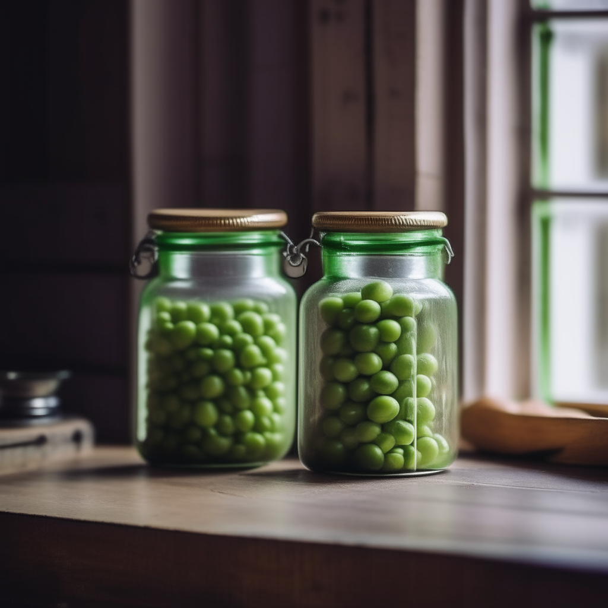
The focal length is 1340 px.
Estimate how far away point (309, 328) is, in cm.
66.5
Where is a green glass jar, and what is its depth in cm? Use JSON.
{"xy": [378, 348], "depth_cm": 63.9}
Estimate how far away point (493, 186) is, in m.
0.769
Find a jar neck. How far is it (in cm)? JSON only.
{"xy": [383, 255], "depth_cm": 66.1}
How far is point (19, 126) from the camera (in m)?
0.811
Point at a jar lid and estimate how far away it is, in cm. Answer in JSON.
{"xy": [216, 219], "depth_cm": 67.7}
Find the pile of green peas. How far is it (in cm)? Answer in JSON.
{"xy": [377, 384], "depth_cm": 63.5}
